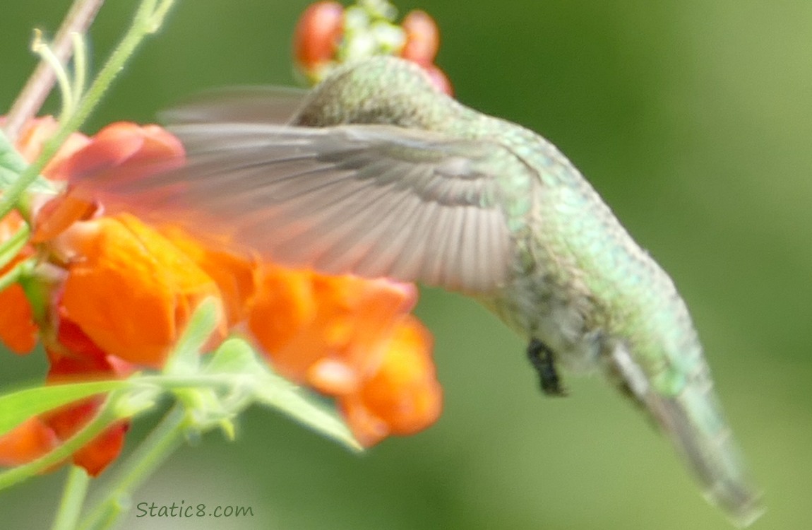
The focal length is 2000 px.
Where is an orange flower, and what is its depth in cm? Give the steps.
Position in the image: (351, 347)
Opposite edges: (263, 279), (438, 414)
Span in pixels = sqrt((438 - 263)**2 + (414 - 279)**2) = 221 px
Physical span ~ 2.6 cm
Depth = focal length * physical span / span in pixels = 2000 * 2.6 / 221 = 23.5 cm
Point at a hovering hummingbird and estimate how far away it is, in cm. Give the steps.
Position in the image: (452, 232)
Opposite edges: (194, 106), (754, 491)
Span in pixels = sqrt((754 - 194)**2 + (491 - 106)**2) = 680 px
Physical span ~ 8.8 cm
Depth = focal length * physical span / span in pixels = 2000 * 8.8 / 680 = 25.9 cm
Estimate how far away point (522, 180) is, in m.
0.272
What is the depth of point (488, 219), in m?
0.261
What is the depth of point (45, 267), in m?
0.213
